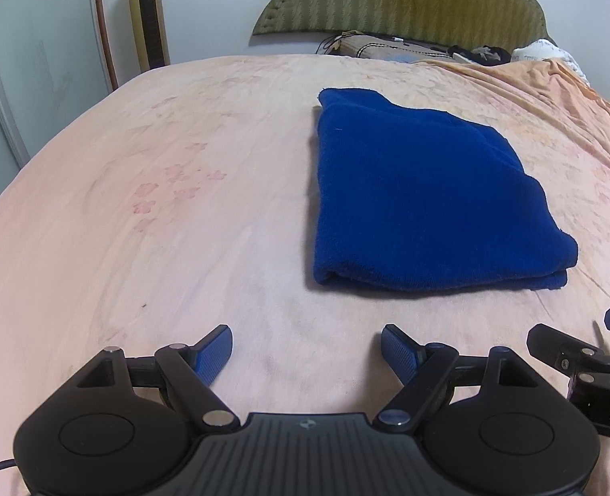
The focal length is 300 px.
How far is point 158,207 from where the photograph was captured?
23.7 cm

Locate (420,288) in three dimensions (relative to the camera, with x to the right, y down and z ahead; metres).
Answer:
(0.069, 0.024, 0.169)

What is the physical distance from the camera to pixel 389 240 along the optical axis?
0.176 metres

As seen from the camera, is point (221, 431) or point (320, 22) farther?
point (320, 22)

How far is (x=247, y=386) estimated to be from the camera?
14.2 cm

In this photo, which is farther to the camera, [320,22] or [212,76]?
[320,22]

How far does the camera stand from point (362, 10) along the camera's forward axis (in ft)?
3.541

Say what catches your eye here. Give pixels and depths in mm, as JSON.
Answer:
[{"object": "bed", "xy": [170, 232], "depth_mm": 217}, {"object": "sweater", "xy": [423, 192], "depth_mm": 207}]

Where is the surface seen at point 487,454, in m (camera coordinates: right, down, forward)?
(0.037, 0.042, 0.041)

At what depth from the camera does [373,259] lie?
0.167m

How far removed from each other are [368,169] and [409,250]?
3.03 inches

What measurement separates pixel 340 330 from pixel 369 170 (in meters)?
0.122

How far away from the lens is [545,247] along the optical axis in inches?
6.91

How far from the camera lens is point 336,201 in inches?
7.64

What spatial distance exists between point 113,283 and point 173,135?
22.2 centimetres

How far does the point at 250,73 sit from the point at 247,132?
0.850ft

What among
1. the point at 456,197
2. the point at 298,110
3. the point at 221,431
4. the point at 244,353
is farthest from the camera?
the point at 298,110

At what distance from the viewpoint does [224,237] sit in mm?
214
